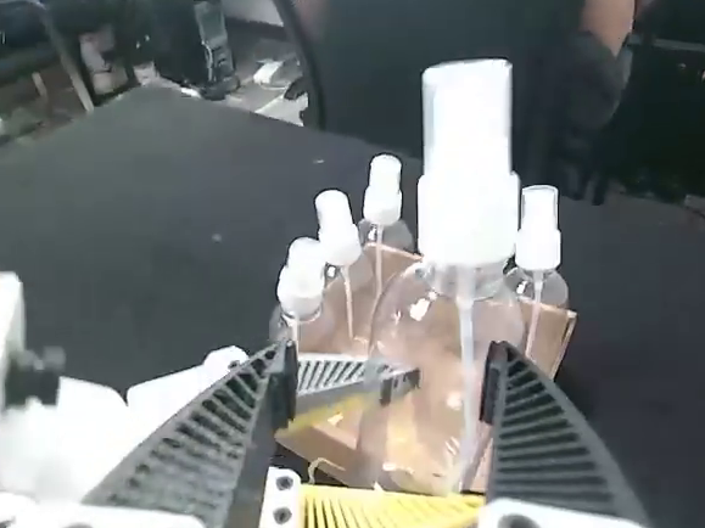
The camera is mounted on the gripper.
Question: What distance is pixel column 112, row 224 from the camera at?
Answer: Estimated at 504 mm.

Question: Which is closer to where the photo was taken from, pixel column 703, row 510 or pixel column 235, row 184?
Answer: Pixel column 703, row 510 is nearer.

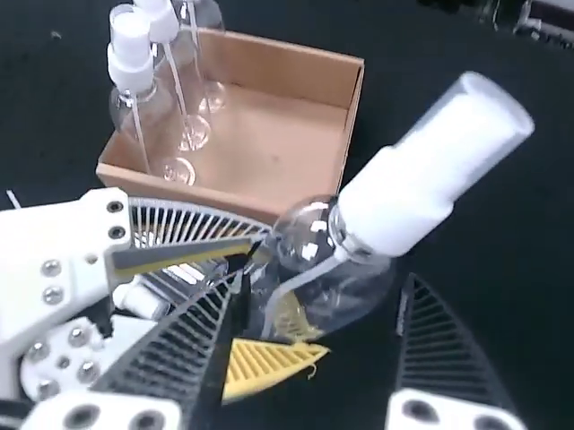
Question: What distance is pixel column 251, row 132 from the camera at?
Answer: Estimated at 347 mm.

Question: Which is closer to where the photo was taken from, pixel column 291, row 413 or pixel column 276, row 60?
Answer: Pixel column 291, row 413 is nearer.

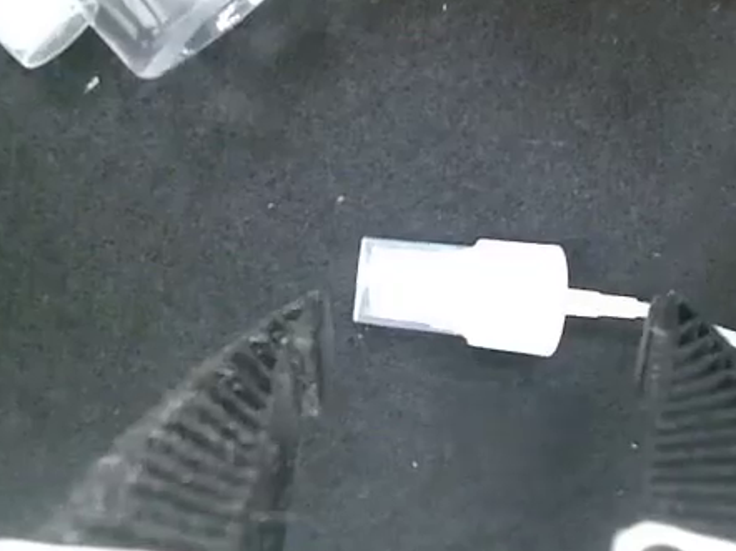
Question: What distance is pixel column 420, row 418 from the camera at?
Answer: Estimated at 175 mm.

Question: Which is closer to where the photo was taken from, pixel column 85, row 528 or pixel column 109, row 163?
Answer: Pixel column 85, row 528 is nearer.

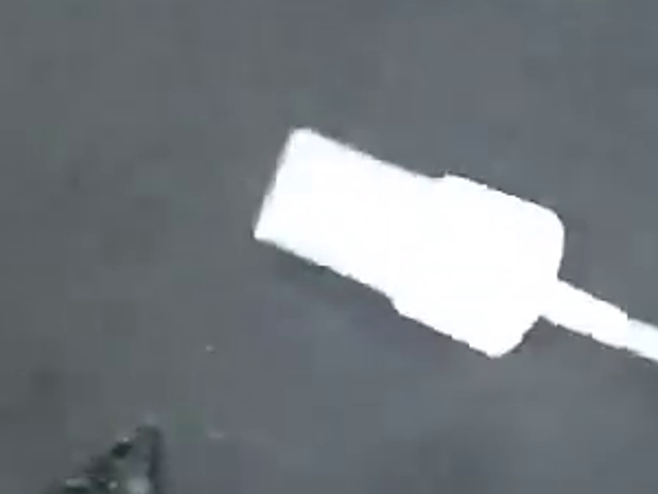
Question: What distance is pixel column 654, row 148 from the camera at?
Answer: Estimated at 162 mm.

